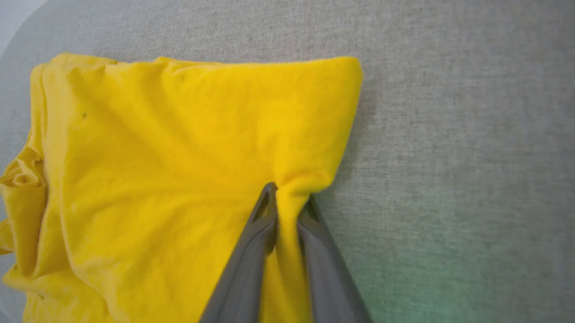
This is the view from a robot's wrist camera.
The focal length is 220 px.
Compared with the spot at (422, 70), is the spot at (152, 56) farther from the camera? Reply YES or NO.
YES
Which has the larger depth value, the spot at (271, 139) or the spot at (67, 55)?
spot at (67, 55)
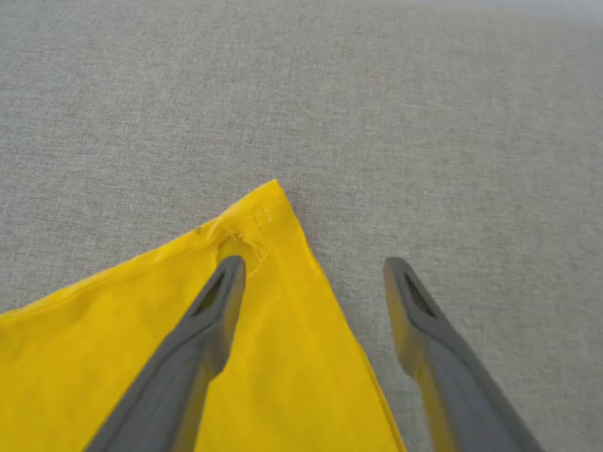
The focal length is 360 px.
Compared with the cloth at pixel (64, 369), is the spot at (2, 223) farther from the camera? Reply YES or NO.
YES
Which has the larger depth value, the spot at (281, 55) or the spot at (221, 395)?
spot at (281, 55)
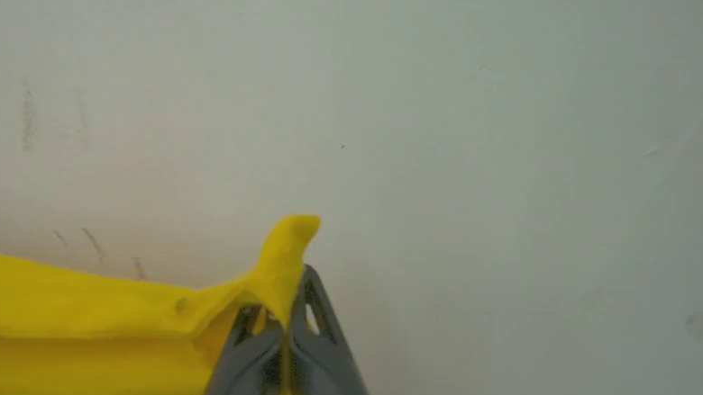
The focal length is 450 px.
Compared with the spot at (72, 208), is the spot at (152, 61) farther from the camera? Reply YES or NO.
NO
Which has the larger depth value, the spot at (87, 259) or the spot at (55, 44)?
spot at (87, 259)
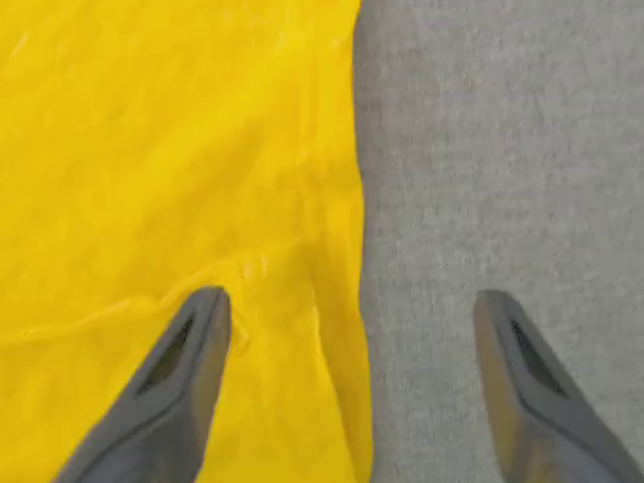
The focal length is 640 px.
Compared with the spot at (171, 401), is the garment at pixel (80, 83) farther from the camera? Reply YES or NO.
YES
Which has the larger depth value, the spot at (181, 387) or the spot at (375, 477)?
spot at (375, 477)
